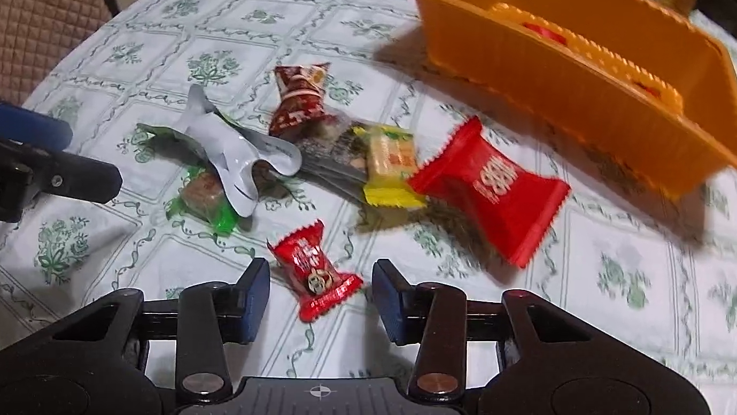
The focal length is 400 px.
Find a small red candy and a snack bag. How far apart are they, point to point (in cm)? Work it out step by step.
Small red candy: at (322, 288), depth ≈ 16.8 cm
Snack bag: at (514, 204), depth ≈ 16.3 cm
Difference across the image ≈ 9.3 cm
Depth difference = 16.8 - 16.3 = 0.5 cm
Straight-line distance = √(difference across the image² + depth difference²) = √(9.3² + 0.5²) = 9.3 cm
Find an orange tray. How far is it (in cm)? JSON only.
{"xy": [636, 114], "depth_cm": 17.7}
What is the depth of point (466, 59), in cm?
26.2
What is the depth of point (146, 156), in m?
0.243
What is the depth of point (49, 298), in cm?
17.6
